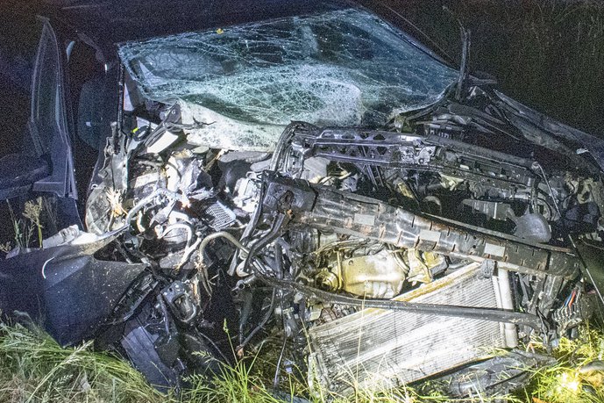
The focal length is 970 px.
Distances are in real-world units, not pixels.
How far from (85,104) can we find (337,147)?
4.23 feet

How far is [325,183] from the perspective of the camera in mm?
3461

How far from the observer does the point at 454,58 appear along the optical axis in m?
5.14

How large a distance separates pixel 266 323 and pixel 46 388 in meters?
0.82

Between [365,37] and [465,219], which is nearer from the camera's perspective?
[465,219]

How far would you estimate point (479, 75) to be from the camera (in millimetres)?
4670

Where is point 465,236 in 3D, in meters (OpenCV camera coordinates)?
(0.54, 0.12, 3.19)

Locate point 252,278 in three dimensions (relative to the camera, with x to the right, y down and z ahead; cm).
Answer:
(-17, 26, 338)

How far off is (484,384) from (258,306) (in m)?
0.82

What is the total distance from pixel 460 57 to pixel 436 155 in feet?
5.64

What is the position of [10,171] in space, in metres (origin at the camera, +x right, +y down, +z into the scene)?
(-1.25, -0.13, 4.26)

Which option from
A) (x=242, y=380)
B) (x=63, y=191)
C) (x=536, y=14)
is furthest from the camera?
(x=536, y=14)

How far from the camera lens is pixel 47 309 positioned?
3698 mm

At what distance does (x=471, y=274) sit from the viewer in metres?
3.30

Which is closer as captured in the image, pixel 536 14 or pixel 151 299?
pixel 151 299

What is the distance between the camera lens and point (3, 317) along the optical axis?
3928mm

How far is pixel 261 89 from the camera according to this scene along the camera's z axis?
4.27 metres

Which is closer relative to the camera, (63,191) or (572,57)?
(63,191)

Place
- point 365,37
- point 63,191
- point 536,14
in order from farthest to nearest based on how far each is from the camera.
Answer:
point 536,14 > point 365,37 > point 63,191

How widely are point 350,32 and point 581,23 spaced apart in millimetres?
5552

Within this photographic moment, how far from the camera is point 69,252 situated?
3712 millimetres

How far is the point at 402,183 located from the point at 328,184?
0.88 ft

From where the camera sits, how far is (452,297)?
332cm
